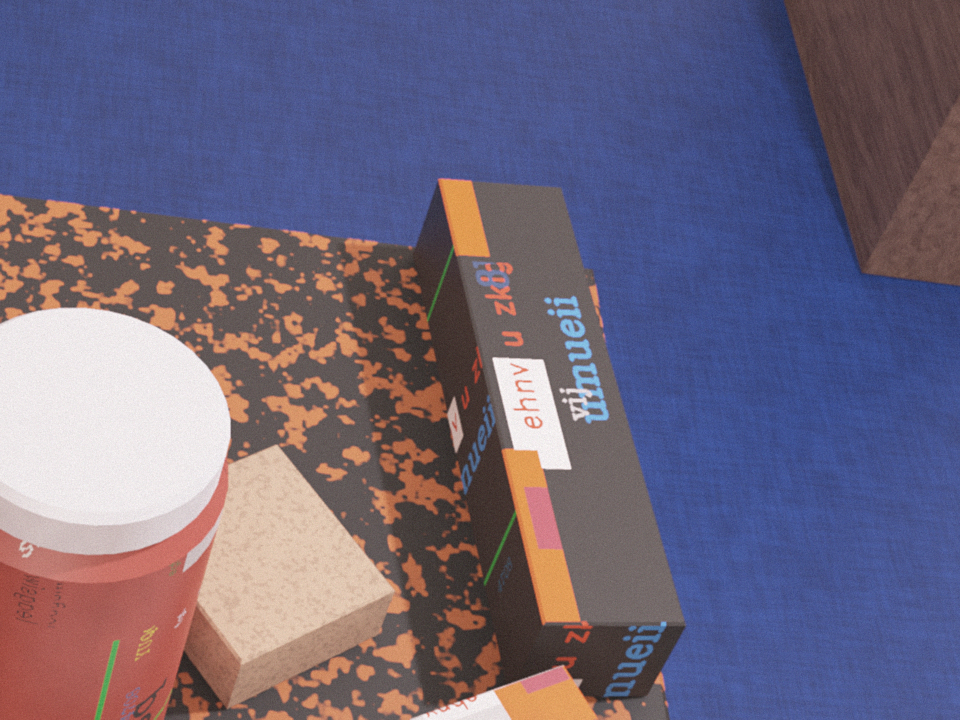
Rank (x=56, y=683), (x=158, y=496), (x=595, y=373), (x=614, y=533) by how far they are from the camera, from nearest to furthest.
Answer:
(x=158, y=496), (x=56, y=683), (x=614, y=533), (x=595, y=373)

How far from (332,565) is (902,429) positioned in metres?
1.269

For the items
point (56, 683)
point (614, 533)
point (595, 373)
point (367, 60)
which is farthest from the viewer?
point (367, 60)

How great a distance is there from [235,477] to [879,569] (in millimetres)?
1151

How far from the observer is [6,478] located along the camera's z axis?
0.488 metres

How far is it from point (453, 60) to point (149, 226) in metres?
1.298

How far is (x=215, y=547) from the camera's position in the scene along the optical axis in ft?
2.044

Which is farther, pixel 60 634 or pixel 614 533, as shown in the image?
pixel 614 533

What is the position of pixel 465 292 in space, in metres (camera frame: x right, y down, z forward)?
(-0.005, -0.022, 0.701)

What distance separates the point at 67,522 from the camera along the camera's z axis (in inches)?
19.15

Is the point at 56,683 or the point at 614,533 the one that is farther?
the point at 614,533

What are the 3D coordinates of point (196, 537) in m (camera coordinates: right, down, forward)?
(-0.067, 0.042, 0.514)

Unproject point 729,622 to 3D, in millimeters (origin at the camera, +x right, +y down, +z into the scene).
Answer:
(188, 198, 1641)

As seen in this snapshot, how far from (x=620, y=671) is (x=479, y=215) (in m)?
0.168

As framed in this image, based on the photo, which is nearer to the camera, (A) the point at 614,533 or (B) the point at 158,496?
(B) the point at 158,496

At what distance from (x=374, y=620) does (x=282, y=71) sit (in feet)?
4.430

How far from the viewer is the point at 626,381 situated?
70.32 inches

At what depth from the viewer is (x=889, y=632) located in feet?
5.499

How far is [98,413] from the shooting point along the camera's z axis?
507 mm

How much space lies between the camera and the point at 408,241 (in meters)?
1.831

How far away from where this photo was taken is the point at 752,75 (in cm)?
211.7

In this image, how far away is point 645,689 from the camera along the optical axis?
0.654 metres

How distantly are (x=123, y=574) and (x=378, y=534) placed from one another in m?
0.178
